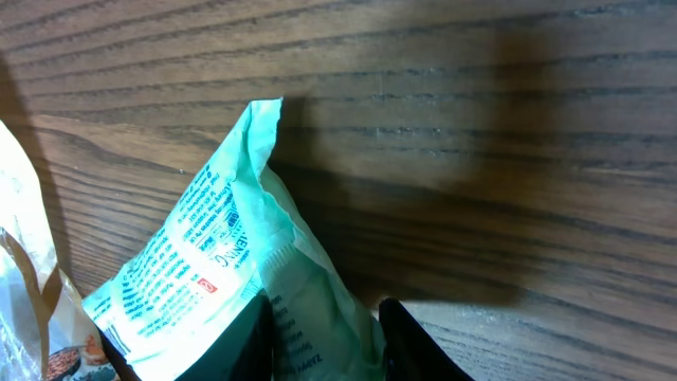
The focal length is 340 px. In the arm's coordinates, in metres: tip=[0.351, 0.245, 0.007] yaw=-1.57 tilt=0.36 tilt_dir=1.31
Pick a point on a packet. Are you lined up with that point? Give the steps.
Packet: pixel (234, 248)
Going straight down, the gripper lands at: (334, 314)
Gap right in the picture: about -0.027 m
Gap up in the picture: about 0.017 m
Picture right, in the arm's axes = (cos(yaw), sin(yaw)) = (cos(-1.57), sin(-1.57)) = (0.001, -1.000)
Picture up, in the arm's axes = (-sin(yaw), cos(yaw)) = (1.000, 0.001)
Move = gap right * picture right + gap up * picture up = -0.027 * (0.001, -1.000) + 0.017 * (1.000, 0.001) = (0.017, 0.027) m
Target = tip + move = (0.351, 0.245) + (0.017, 0.027) = (0.368, 0.272) m
Distance to move = sqrt(0.017^2 + 0.027^2) = 0.032 m
Lined up (within 0.02 m)? 0.032 >= 0.02, so no
